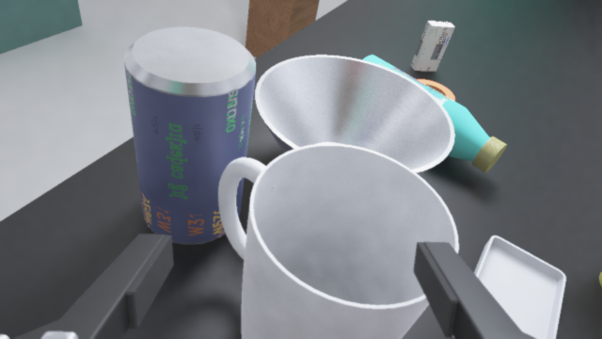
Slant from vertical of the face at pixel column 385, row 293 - 3 deg
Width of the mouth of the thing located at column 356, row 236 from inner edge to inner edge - 84 millimetres
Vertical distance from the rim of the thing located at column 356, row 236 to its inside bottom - 104 millimetres
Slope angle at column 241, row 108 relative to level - 90 deg
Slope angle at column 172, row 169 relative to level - 90 deg
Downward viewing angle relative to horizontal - 42 deg
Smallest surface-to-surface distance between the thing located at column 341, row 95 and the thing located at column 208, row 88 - 16 millimetres
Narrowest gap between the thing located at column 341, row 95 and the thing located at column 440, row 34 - 155 millimetres
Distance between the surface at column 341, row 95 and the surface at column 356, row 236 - 166 millimetres
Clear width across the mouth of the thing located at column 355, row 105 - 144 millimetres
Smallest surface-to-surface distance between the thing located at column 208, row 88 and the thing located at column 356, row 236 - 6 millimetres
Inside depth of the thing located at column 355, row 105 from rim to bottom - 61 millimetres
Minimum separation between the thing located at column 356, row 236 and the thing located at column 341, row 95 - 31 millimetres
